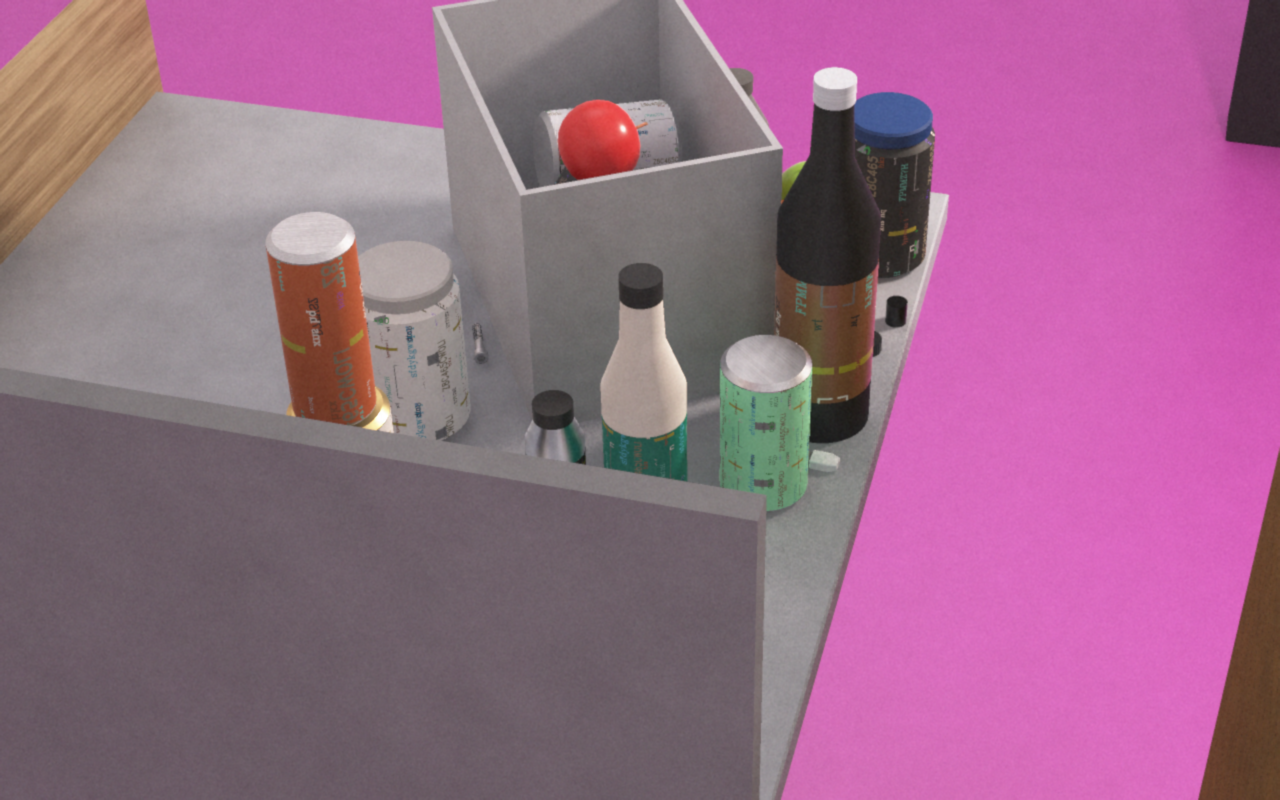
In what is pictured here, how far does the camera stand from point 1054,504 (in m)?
2.850

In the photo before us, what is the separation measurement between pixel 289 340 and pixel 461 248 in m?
0.572

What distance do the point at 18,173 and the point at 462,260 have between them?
1.320 feet

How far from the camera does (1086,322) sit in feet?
10.433

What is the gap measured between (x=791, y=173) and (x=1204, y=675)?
3.793ft

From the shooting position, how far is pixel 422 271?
1512 mm

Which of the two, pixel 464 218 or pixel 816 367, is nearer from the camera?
pixel 816 367

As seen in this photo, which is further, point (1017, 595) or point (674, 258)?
point (1017, 595)

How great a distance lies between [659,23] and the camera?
1.739 metres

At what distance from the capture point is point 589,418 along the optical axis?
1596 millimetres

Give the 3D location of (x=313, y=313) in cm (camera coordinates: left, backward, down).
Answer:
(19.5, -120.6, -5.2)

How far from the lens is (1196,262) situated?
3.300 m

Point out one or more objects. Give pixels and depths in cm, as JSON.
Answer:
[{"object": "USB stick", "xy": [823, 461], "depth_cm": 154.0}, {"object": "cap", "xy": [896, 311], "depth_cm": 167.3}]

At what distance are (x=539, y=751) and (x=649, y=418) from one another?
1.020ft

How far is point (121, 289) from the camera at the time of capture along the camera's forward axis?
1.750 m

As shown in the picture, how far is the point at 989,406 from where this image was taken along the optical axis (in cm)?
302.3

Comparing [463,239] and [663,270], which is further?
[463,239]

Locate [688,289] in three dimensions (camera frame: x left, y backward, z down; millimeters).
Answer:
(-37, -1547, -85)
